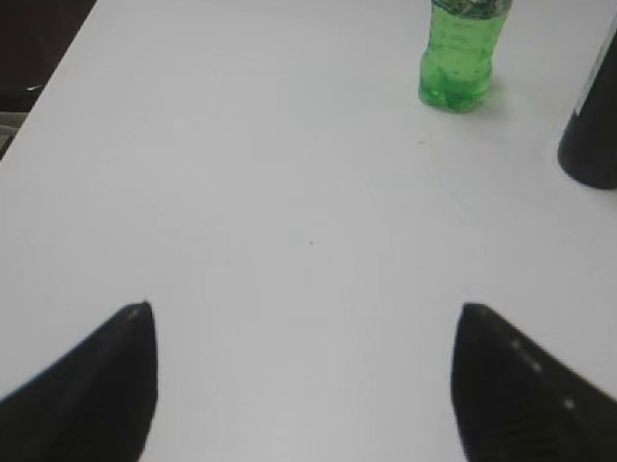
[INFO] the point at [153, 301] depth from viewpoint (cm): 36
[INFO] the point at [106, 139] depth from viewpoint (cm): 45
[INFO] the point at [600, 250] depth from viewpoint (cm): 38
